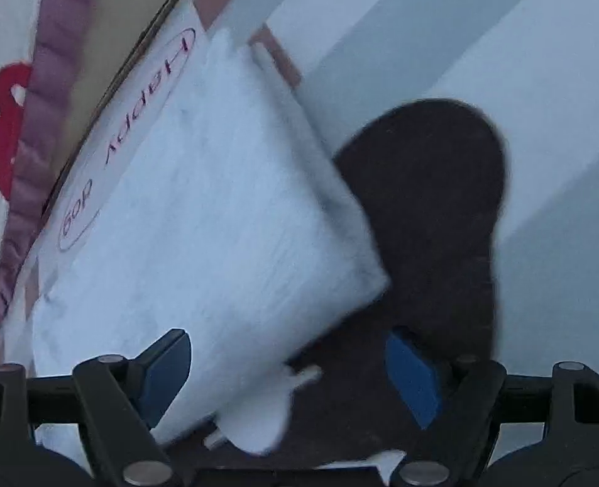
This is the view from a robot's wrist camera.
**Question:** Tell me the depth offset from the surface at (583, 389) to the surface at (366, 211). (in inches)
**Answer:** 4.5 in.

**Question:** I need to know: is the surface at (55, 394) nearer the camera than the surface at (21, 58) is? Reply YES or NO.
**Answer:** YES.

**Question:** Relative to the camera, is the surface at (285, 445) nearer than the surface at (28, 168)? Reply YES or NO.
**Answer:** YES.

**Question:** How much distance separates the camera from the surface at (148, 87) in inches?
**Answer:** 15.4 in.

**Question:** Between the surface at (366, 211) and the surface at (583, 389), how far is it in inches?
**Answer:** 4.9 in.

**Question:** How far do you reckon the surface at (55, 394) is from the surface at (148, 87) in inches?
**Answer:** 14.3 in.

